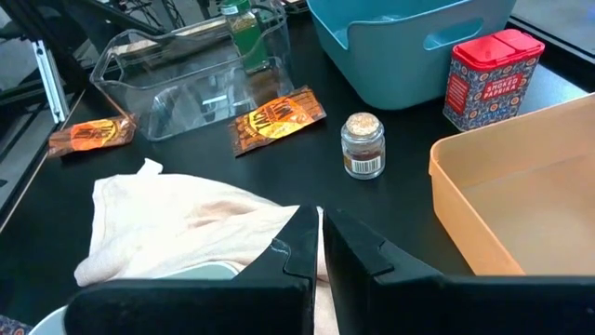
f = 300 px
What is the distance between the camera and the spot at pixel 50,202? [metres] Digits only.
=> 0.389
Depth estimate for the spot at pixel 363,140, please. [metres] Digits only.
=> 0.270
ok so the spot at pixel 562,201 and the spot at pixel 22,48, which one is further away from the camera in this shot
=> spot at pixel 22,48
